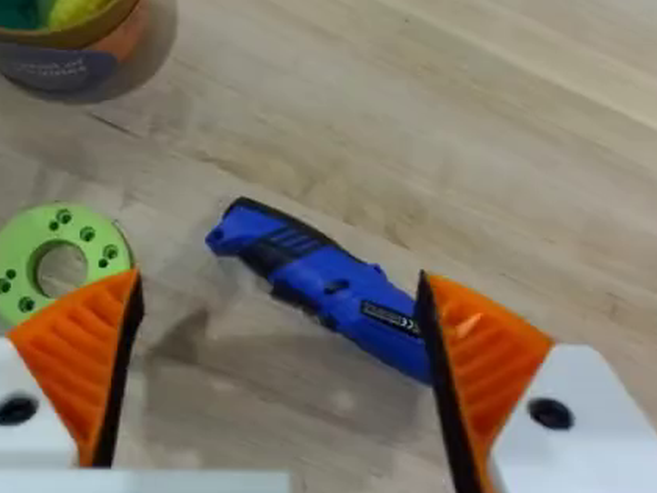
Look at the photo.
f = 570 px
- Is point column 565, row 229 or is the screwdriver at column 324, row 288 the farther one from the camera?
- Point column 565, row 229 is further away.
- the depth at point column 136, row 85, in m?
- That's 0.405 meters.
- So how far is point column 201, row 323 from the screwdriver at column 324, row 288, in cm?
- They're about 9.0 centimeters apart.
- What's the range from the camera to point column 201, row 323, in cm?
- Roughly 38.7 centimeters from the viewpoint.
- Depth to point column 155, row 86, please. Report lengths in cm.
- Its depth is about 40.8 centimeters.
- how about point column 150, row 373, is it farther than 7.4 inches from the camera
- yes
